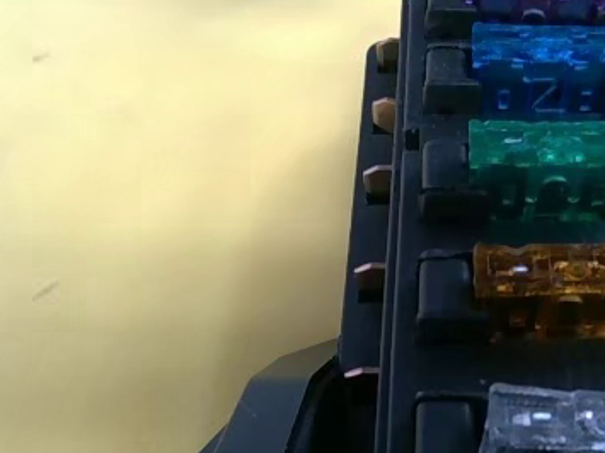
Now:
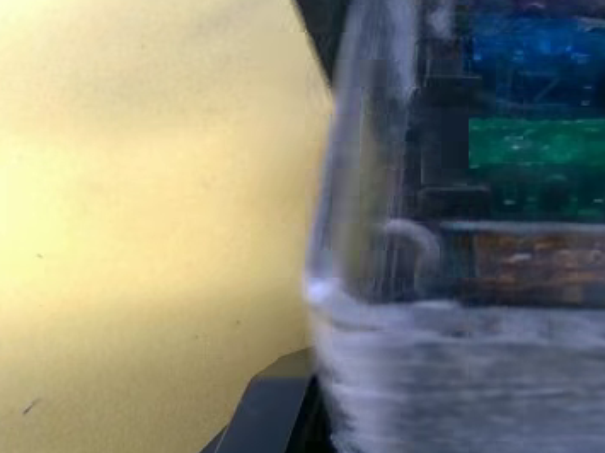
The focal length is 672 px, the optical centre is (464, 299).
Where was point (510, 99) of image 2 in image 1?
moved
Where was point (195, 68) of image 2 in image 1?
[242, 23]
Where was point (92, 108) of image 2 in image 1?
[148, 46]
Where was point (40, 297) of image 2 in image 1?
[69, 201]
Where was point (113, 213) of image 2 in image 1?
[144, 140]
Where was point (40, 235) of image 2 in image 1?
[80, 150]
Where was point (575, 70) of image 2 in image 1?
moved
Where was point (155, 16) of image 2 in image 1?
out of view
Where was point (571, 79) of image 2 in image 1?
moved
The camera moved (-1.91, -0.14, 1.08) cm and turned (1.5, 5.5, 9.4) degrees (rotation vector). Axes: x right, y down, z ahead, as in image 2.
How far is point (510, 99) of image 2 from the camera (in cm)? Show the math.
Same point in image 1: it moved, so can't triangulate
Depth by eye ≈ 7.9 cm
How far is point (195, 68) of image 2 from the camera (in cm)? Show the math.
Same point in image 1: (242, 23)
Lens distortion: small
With the camera's turn undone = (242, 23) rotated by (-1.5, -5.5, -9.4) degrees = (128, 79)
Parallax in x = 128 - 195 = -67 px
Pixels from centre = 128 - 464 = -336 px
Depth = (focal length · move right - pixels from centre · move ahead) / parallax = (672 · (-1.91) - (-336) · 1.08) / (-67) = (-1283.52 - (-362.88)) / (-67) = -920.64 / (-67) = 13.7 cm
